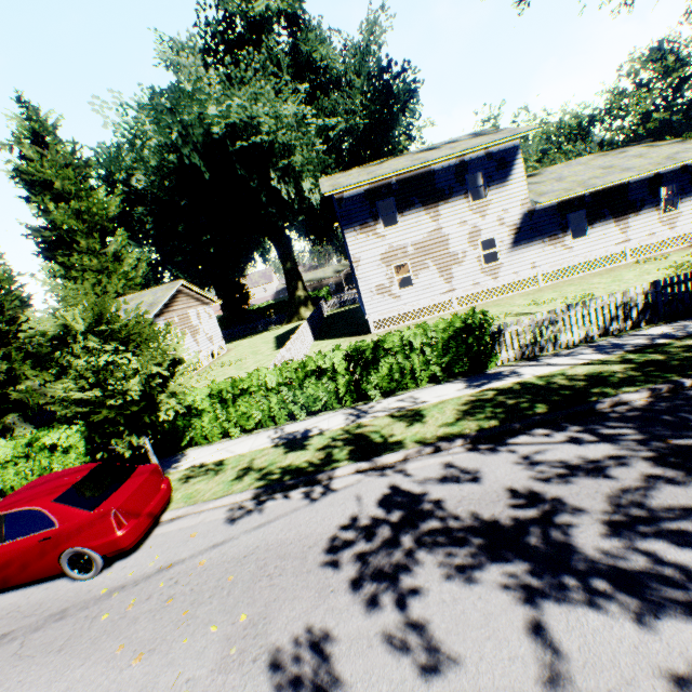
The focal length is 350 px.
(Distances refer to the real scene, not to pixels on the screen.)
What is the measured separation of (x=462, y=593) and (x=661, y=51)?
395 ft

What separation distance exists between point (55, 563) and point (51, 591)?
0.53 metres

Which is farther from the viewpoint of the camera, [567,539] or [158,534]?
[158,534]

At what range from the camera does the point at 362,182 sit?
1761 cm

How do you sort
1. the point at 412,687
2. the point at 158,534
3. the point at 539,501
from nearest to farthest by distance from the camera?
1. the point at 412,687
2. the point at 539,501
3. the point at 158,534

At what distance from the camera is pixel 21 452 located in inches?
424

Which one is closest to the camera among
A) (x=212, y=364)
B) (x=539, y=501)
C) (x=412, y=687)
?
(x=412, y=687)

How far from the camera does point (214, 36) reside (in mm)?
32094

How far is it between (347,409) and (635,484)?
22.2 feet

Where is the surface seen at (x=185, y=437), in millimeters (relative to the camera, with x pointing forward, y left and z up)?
(11680, 5420, -3084)

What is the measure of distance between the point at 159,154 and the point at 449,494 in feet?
117

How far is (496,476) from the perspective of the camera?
590cm

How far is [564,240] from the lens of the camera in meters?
19.5

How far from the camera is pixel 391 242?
1947 cm

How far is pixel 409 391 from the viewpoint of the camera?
405 inches

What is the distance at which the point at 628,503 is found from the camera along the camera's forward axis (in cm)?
466

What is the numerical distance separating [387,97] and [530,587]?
32.9 metres

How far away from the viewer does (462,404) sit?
852cm

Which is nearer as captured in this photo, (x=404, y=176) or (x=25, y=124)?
(x=404, y=176)

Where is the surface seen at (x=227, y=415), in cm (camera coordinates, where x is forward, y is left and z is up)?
(1053, 360, -212)

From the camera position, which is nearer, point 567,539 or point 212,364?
point 567,539

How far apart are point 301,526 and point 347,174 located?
2101 centimetres

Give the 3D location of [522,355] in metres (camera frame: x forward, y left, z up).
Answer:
(10.36, -5.29, -0.28)
